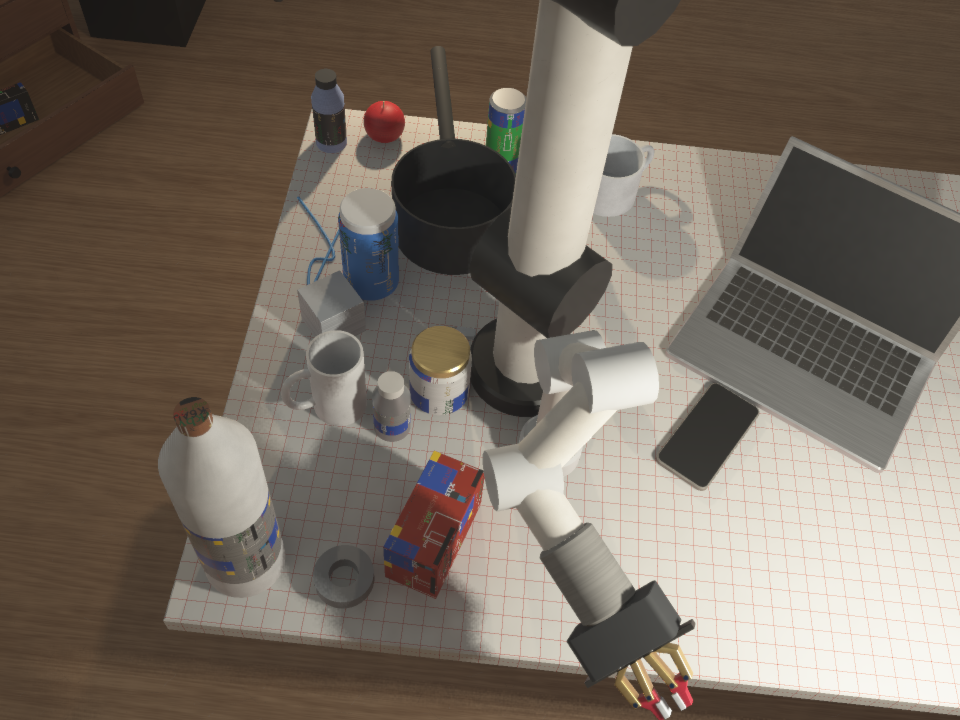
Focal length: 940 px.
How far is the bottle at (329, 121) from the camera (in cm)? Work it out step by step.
Actual size ≈ 12.7 cm
Edges: (324, 69), (332, 152)
Size in the image = √((332 - 324)² + (152 - 69)²) = 83 px
Distance from the camera = focal length · actual size / size in the image = 940 · 12.7 / 83 = 143.8 cm
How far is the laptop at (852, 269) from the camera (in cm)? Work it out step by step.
Actual size ≈ 33.2 cm
Edges: (772, 415), (899, 185)
Size in the image = √((899 - 772)² + (415 - 185)²) = 263 px
Distance from the camera = focal length · actual size / size in the image = 940 · 33.2 / 263 = 118.7 cm
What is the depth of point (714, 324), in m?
1.26
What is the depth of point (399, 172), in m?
1.29
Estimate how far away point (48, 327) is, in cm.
200.2
